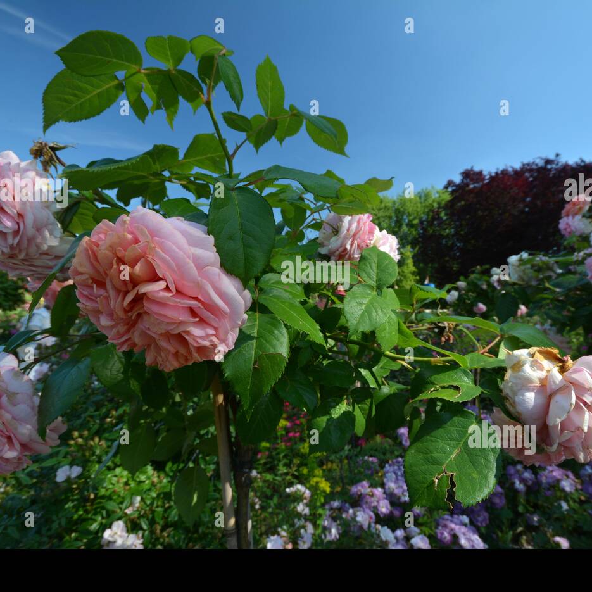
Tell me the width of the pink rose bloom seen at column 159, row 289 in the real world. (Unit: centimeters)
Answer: Roughly 10.2 centimeters
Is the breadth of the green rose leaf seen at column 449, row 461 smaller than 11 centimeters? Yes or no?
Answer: Yes
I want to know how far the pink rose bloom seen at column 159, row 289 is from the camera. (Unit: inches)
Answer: Roughly 9.1 inches
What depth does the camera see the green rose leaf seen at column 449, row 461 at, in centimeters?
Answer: Roughly 27.9 centimeters
